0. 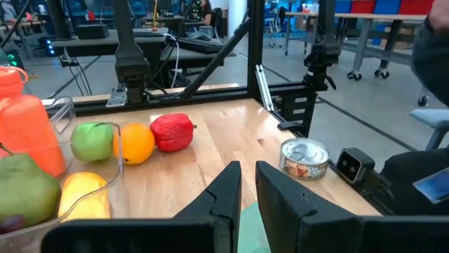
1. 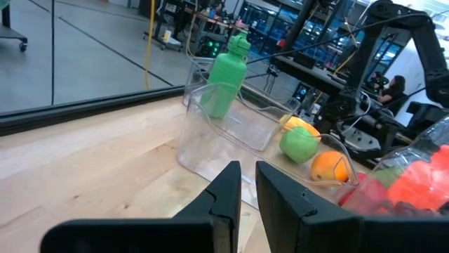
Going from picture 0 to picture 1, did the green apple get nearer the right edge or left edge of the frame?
right edge
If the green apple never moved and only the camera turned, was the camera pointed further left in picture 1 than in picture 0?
yes
